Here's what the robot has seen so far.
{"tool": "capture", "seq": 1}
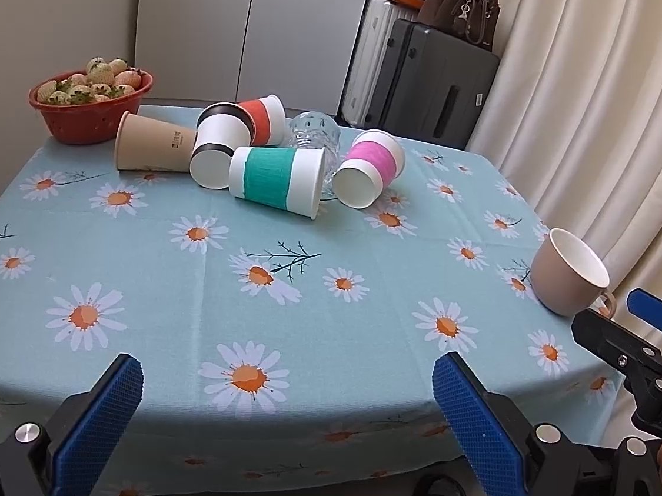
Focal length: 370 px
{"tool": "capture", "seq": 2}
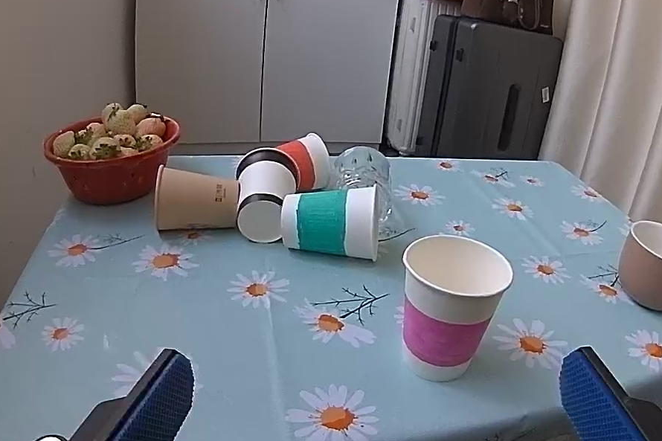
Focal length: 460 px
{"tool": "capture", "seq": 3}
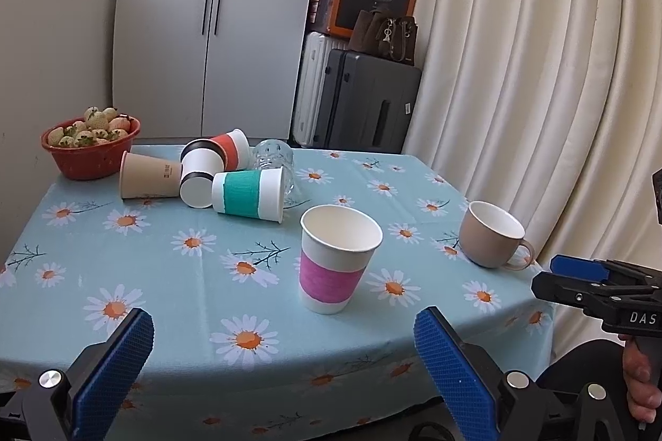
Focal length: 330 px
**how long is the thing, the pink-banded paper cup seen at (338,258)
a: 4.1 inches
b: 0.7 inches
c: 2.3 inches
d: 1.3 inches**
a

